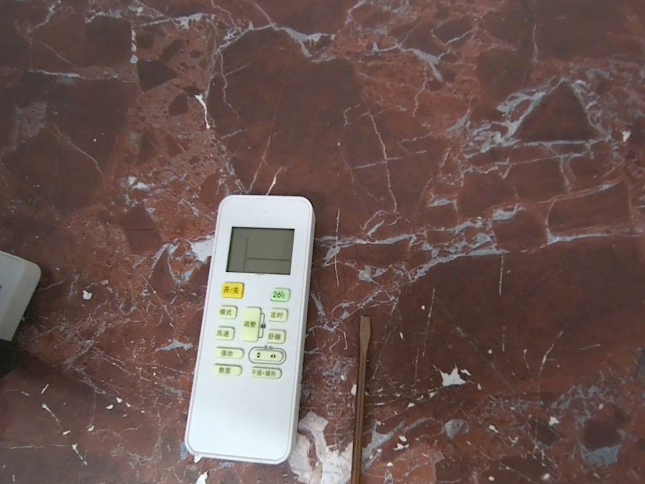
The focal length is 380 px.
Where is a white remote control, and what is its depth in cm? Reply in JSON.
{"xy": [250, 358], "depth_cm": 19.4}
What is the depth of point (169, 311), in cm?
22.3
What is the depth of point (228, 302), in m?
0.203
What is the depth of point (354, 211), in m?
0.226
